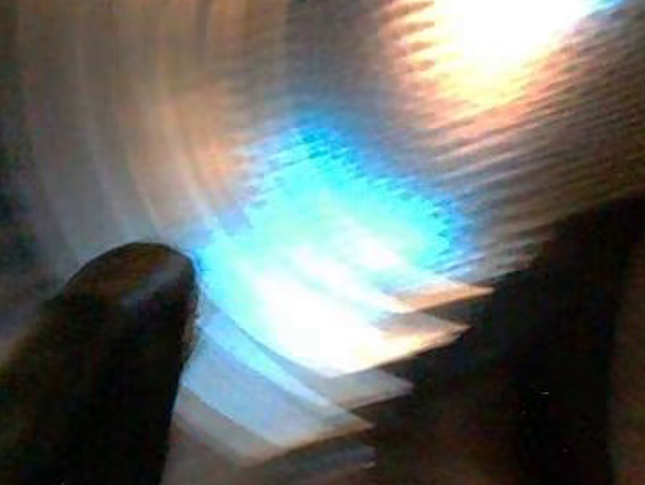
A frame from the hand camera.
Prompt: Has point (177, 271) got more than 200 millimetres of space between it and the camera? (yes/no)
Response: no

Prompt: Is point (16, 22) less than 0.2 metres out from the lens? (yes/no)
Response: no

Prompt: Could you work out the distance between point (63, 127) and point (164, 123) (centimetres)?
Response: approx. 6.5 centimetres

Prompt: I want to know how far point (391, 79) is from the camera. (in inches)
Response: approx. 19.2 inches

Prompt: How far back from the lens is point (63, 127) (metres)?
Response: approx. 0.488 metres

